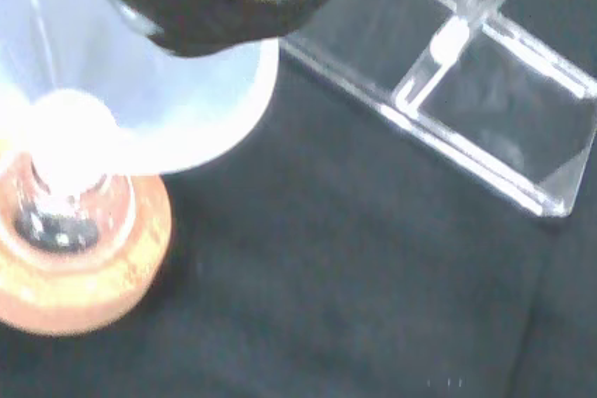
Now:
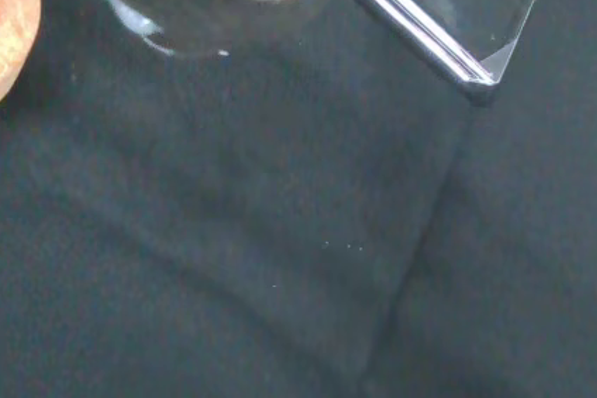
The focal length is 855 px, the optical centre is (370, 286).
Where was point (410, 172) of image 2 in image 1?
[498, 305]
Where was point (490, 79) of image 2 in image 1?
[563, 208]
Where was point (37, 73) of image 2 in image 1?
[169, 268]
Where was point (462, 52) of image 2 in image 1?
[534, 188]
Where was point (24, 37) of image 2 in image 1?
[160, 242]
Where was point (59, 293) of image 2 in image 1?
out of view
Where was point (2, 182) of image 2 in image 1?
[148, 365]
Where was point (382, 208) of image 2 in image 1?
[476, 342]
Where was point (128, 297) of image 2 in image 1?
out of view
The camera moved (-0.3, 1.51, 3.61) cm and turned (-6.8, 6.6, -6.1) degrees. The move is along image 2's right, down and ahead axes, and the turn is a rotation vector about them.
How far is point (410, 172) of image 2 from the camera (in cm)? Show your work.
Match in image 1: (498, 305)
Lens distortion: small
Without the rotation = (498, 305) rotated by (6.8, -6.6, 6.1) degrees = (402, 212)
Shift in y = 212 − 172 = 40 px
Pixels from centre = 212 − 286 = -74 px
Depth = (focal length × move down − pixels from centre × move ahead) / shift = (855 × 1.51 − (-74) × 3.61) / 40 = (1291.05 − (-267.14)) / 40 = 1558.19 / 40 = 39.0 cm
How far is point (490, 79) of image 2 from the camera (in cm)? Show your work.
Match in image 1: (563, 208)
Lens distortion: small
Without the rotation = (563, 208) rotated by (6.8, -6.6, 6.1) degrees = (477, 123)
Shift in y = 123 − 79 = 44 px
Pixels from centre = 123 − 286 = -163 px
Depth = (focal length × move down − pixels from centre × move ahead) / shift = (855 × 1.51 − (-163) × 3.61) / 44 = (1291.05 − (-588.43)) / 44 = 1879.48 / 44 = 42.7 cm
